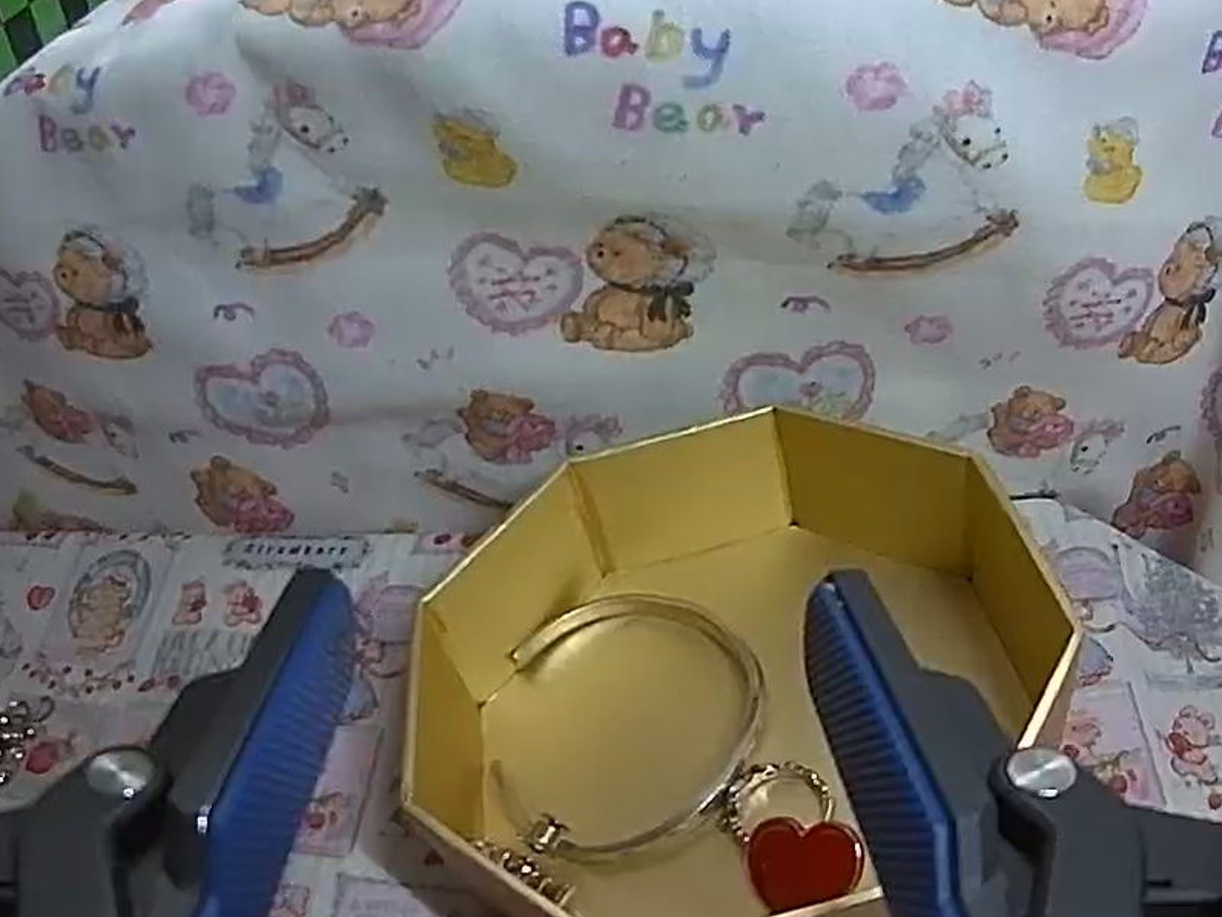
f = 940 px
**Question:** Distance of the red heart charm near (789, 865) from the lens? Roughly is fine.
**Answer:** 14 cm.

